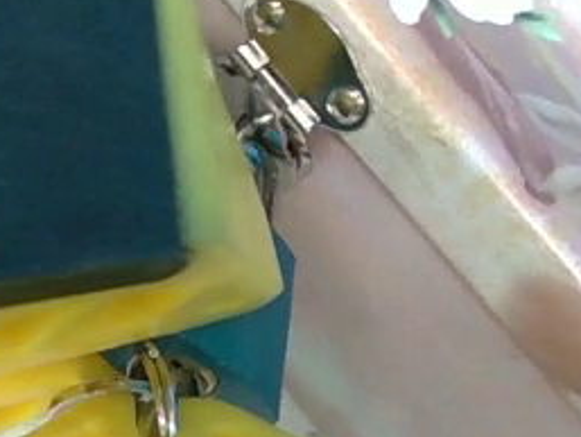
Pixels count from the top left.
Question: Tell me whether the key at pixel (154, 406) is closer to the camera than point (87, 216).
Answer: no

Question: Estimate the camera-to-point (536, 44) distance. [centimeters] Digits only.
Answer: 13

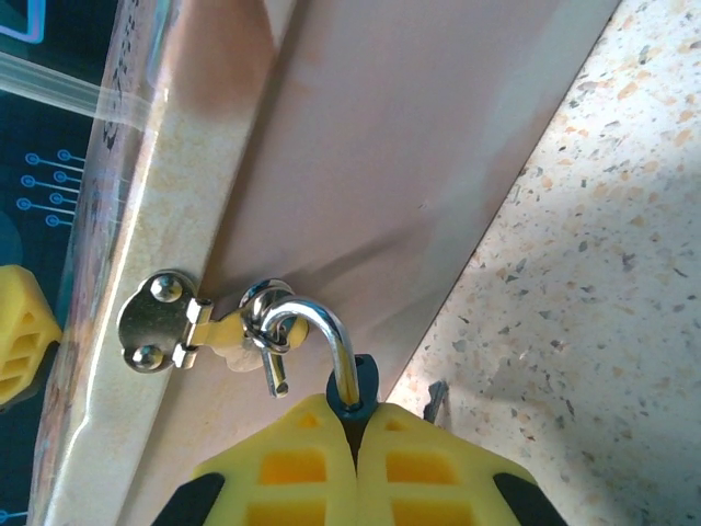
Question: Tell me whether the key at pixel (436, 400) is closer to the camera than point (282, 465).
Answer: no

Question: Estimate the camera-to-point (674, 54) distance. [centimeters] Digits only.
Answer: 9

